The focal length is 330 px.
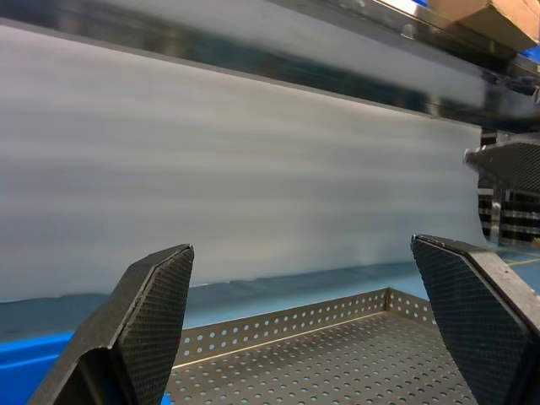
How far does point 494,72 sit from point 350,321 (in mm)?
526

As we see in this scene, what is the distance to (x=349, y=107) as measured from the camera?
801 mm

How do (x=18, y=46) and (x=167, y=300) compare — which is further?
(x=18, y=46)

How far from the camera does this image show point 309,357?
39.5 centimetres

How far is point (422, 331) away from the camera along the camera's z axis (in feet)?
1.575

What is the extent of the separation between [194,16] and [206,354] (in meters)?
0.431

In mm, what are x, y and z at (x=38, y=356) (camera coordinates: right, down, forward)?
(-198, 130, 280)

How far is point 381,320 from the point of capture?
0.513 m

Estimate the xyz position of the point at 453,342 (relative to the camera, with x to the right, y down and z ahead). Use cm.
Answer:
(4.6, 3.5, 8.2)

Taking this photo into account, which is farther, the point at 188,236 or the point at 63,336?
the point at 188,236

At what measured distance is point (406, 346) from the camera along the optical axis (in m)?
0.430

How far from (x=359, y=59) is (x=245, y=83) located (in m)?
0.228

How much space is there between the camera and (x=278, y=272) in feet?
2.432

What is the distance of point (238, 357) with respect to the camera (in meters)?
0.384

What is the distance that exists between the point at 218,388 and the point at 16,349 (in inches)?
7.14

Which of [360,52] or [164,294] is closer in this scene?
[164,294]

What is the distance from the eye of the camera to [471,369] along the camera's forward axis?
0.245 feet
